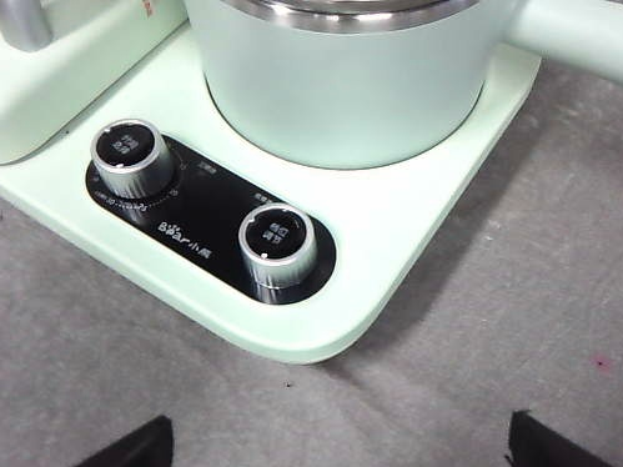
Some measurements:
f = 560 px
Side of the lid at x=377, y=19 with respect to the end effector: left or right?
right
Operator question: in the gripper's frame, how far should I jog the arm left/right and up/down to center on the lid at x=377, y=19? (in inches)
0.5 inches to the right; 3.6 inches up
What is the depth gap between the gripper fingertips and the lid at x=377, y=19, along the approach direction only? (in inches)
about 5.0 inches
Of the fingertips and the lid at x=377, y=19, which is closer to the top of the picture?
the lid at x=377, y=19
